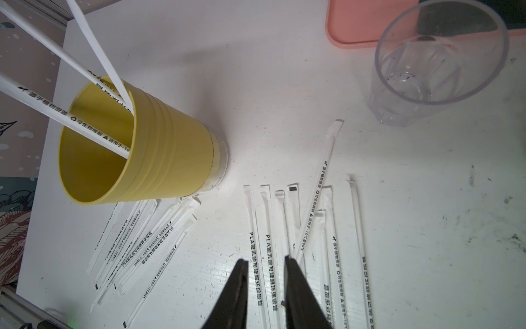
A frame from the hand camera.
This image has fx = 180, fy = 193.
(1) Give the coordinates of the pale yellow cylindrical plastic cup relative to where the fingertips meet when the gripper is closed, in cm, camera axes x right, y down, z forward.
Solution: (-9.5, -4.8, 9.8)
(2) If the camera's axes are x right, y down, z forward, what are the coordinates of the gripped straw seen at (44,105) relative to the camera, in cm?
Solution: (-20.9, -5.0, 17.6)
